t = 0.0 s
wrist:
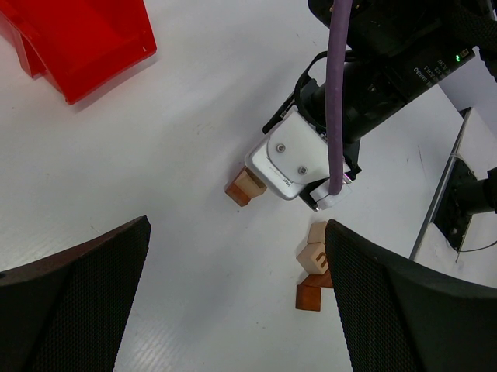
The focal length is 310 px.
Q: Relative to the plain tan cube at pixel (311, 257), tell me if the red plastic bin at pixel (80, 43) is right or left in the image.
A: Left
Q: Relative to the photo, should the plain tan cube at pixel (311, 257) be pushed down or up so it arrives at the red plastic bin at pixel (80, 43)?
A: Up
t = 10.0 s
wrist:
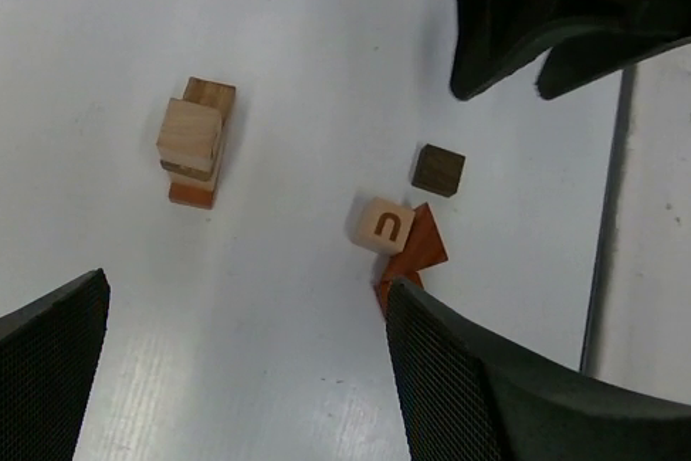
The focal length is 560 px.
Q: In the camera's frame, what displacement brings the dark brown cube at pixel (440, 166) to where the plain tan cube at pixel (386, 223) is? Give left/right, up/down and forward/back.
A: 0.044 m to the left, 0.040 m down, 0.026 m back
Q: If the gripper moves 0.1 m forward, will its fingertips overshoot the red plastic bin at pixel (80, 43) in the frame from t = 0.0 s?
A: No
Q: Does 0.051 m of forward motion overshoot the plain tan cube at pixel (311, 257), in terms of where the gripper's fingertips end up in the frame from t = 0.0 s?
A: No
